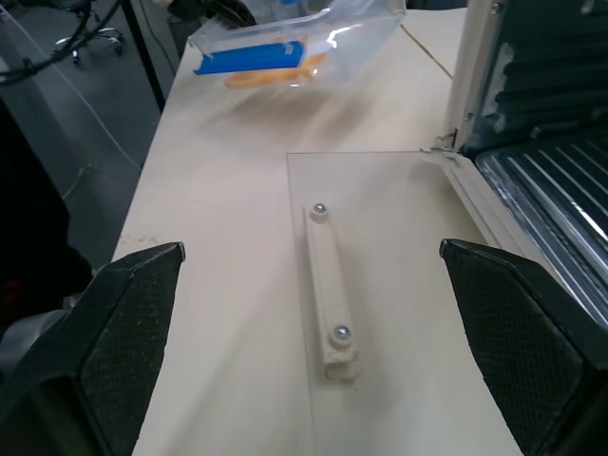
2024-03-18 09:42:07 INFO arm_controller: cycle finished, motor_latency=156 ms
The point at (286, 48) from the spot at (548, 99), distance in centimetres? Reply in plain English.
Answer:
The distance of the point at (286, 48) from the spot at (548, 99) is about 22.6 cm.
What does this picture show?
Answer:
Two dark gripper fingers reach over a pale surface with a white bar handle, next to an opened compartment with a ridged dark interior and a clear plastic container holding blue and orange items.
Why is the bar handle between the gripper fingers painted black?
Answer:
It isn't black; it's off-white.
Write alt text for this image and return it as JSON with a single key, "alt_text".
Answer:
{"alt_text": "A wrist camera view between two dark gripper fingers, looking down at a pale bar-shaped handle fixed to a flat panel with two screws."}
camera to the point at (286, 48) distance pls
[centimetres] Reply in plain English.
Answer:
The picture puts the point at (286, 48) at a depth of 35.0 cm.
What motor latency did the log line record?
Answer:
The log line recorded a motor latency of 156 ms.
